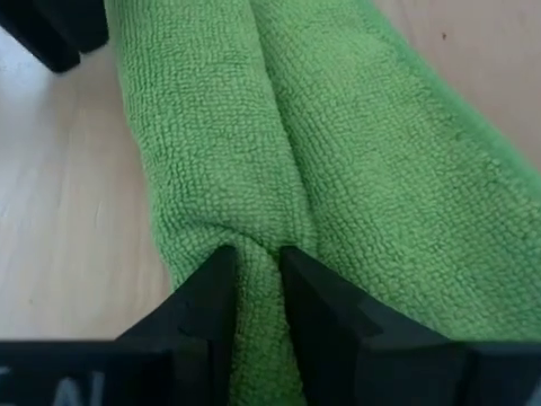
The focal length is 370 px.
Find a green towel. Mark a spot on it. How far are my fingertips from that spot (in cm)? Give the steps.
Where the fingertips would meet: at (267, 266), depth ~ 10.9 cm
Green towel: at (317, 151), depth ~ 11.4 cm
Ahead = object depth - fingertip depth = 11.4 - 10.9 = 0.5 cm
Right of the fingertips ~ 1.6 cm
Down from the fingertips ~ -3.5 cm
Straight-line distance = sqrt(ahead**2 + right**2 + down**2) = sqrt(0.5**2 + 1.6**2 + (-3.5)**2) = 3.9 cm
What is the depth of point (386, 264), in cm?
9.8
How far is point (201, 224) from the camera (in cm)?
10.6
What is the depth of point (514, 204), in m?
0.094
